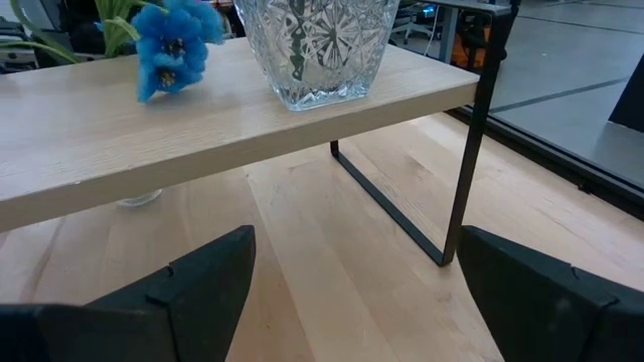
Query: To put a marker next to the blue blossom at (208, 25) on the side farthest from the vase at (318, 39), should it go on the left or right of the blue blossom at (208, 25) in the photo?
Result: left
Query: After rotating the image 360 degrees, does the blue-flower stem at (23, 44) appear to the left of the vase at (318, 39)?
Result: yes
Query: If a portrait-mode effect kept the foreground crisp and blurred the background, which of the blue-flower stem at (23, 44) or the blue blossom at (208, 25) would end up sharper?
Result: the blue blossom
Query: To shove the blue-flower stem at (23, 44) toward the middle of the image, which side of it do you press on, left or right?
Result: left
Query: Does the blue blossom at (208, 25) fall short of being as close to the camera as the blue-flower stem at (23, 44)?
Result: no
